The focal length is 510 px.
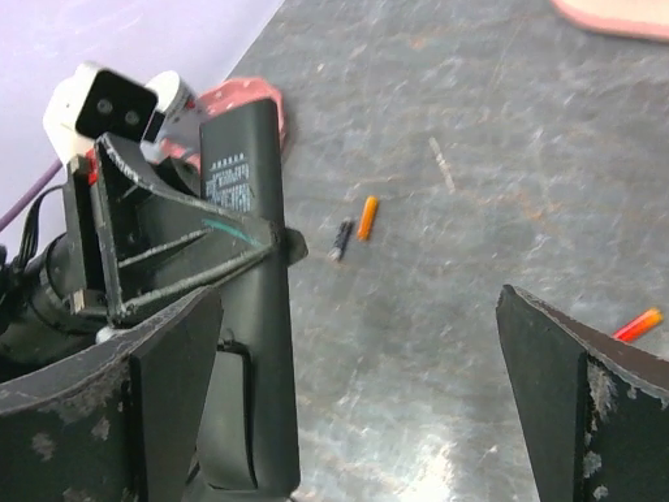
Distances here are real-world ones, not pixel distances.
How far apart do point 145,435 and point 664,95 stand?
45.1cm

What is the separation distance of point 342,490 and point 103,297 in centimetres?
25.1

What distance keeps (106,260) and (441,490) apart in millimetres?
273

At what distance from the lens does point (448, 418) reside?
14.87 inches

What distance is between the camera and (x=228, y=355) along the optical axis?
0.696ft

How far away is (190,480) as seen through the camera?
18.13 inches

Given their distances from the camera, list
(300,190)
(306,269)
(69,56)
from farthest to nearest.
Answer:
(69,56) → (300,190) → (306,269)

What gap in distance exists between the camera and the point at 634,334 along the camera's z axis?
33.1 centimetres

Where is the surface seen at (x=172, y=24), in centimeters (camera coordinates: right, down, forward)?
(-21.6, -30.4, 68.1)

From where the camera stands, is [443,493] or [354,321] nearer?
[443,493]

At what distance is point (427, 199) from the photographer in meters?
0.463

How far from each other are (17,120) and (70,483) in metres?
0.658

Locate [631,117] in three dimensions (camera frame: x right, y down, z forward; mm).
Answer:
(244, -109, 398)

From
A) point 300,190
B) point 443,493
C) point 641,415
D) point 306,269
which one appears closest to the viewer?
point 641,415

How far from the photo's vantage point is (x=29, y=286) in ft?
0.944

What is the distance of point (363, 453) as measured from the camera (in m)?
0.398

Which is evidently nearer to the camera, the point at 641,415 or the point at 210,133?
the point at 641,415

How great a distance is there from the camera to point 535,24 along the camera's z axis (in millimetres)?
483

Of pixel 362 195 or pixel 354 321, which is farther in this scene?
pixel 362 195

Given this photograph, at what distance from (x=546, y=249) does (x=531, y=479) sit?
16.8 cm

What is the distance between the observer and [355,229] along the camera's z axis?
1.602ft

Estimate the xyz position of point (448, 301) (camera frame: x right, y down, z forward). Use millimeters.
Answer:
(94, 41, 414)

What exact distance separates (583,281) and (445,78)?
0.256 m
